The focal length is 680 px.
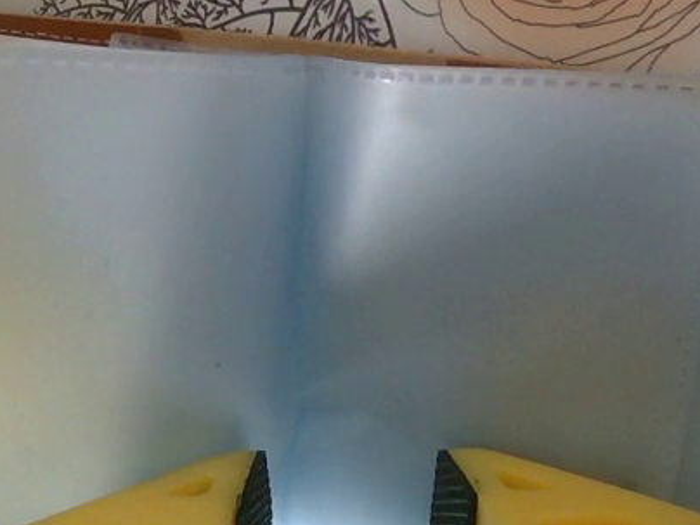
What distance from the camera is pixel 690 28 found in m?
0.07

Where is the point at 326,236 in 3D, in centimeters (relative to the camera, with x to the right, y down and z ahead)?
(-0.3, -0.4, 9.1)

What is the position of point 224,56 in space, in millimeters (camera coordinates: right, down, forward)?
(-17, -27, 87)

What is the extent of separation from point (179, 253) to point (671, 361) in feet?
0.21

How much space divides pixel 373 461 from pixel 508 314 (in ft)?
0.09

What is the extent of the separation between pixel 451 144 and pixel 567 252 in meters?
0.02

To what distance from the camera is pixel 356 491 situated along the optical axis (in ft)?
0.32

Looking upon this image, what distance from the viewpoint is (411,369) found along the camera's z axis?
9.1 centimetres

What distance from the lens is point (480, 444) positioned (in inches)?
3.59

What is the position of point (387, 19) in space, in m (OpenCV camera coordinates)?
(0.005, -0.033, 0.090)

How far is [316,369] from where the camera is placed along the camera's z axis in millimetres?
96

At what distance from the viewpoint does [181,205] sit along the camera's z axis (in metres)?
0.09

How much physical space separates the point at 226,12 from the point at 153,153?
0.096ft

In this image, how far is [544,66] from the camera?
8.2cm

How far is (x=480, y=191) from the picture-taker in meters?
0.08

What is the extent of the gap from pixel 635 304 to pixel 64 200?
0.234 ft

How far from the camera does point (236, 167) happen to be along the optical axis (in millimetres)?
89
